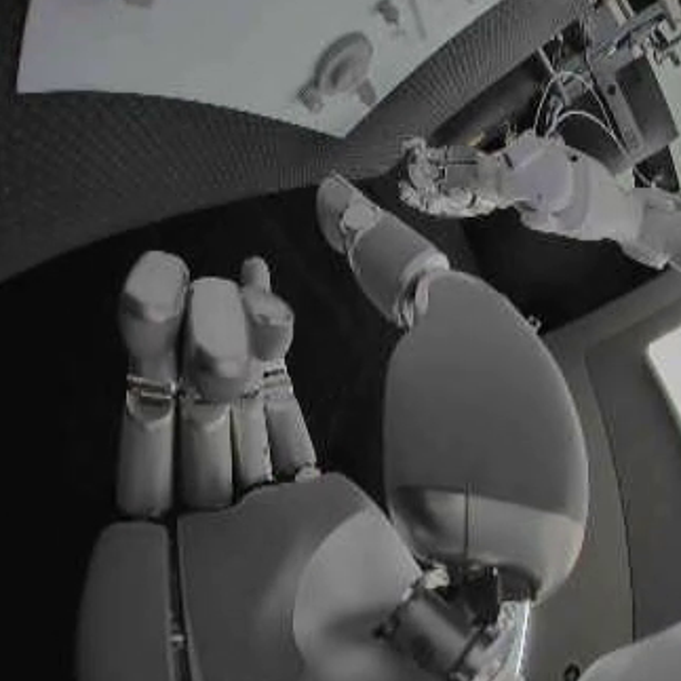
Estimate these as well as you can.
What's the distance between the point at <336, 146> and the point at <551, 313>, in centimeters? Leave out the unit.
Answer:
318.7
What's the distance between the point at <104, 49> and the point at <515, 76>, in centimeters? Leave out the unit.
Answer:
149.4
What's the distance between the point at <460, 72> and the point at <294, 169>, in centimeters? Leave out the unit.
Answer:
33.9
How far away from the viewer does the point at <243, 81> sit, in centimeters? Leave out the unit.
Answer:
17.4
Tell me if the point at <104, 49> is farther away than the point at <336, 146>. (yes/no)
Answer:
No.
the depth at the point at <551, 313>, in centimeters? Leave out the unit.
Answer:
261.6
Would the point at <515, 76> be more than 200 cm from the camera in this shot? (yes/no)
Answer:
No.
